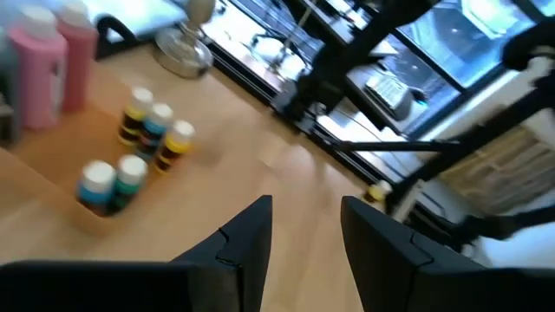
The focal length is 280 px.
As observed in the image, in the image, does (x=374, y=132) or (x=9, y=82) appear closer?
(x=9, y=82)

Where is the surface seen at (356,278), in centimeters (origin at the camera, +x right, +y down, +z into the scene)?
(2.5, 3.9, 9.0)

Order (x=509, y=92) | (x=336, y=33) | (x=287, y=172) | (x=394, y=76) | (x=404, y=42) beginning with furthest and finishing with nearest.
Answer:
(x=404, y=42)
(x=509, y=92)
(x=394, y=76)
(x=336, y=33)
(x=287, y=172)

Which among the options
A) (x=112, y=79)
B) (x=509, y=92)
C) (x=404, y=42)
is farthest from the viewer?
(x=404, y=42)

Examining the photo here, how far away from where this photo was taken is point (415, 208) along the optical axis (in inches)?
32.05

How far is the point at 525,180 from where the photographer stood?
129.60 inches

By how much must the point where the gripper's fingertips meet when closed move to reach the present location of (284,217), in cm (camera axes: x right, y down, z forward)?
(-0.2, 9.4, 42.6)

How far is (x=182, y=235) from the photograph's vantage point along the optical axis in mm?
406

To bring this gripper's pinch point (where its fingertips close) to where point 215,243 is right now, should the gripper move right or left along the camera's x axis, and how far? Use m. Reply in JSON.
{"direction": "left", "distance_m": 0.026}

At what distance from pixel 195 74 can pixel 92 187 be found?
1.334ft

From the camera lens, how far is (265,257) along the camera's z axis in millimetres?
89

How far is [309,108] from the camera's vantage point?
0.722m

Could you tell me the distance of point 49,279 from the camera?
0.035 m

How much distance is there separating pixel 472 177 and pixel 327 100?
3.666m

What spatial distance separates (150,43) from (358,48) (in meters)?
0.460

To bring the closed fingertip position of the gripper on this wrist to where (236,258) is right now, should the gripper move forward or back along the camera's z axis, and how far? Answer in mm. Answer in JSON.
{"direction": "back", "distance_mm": 50}

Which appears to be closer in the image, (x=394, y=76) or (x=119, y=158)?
(x=119, y=158)

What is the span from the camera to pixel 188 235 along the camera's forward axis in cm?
41.2

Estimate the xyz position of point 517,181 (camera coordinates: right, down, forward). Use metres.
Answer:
(2.845, 0.272, 3.328)

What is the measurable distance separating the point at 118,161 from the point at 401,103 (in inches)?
42.51

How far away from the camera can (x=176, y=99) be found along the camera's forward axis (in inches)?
22.48

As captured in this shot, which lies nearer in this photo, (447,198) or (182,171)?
(182,171)

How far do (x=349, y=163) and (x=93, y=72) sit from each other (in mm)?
606

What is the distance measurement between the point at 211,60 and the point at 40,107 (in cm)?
38.0

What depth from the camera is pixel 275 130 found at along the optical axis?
0.699 meters

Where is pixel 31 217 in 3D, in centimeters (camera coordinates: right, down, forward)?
(-28.7, 6.8, 32.0)

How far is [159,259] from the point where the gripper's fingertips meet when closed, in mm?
331
